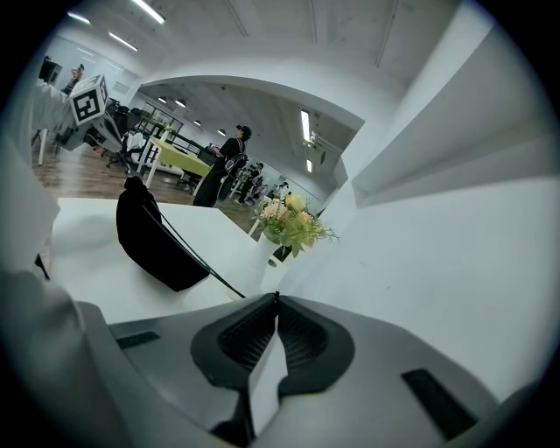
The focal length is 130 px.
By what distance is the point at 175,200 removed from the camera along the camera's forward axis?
1.956 meters

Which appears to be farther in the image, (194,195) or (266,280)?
(194,195)

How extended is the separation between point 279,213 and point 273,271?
39.3 centimetres

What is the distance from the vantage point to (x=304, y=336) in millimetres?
71

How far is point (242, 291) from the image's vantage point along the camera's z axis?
30.9 cm

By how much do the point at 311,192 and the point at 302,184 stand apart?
1.623ft

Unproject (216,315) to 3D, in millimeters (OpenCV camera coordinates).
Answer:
(-37, 51, 65)

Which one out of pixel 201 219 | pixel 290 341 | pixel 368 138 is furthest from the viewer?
pixel 368 138

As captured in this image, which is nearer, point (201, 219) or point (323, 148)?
point (201, 219)

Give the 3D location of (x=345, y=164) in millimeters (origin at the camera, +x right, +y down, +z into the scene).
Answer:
(504, -496, 908)

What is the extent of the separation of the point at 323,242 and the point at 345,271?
476 mm

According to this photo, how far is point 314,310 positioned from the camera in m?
0.080

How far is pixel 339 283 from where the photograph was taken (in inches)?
17.92

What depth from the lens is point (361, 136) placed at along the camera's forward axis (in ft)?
2.811

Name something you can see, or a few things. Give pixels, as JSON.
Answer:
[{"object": "bag", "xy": [149, 236]}]

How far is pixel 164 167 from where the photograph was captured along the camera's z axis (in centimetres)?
243.5

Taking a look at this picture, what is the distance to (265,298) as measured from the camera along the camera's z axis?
9.8cm

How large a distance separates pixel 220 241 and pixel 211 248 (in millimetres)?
76
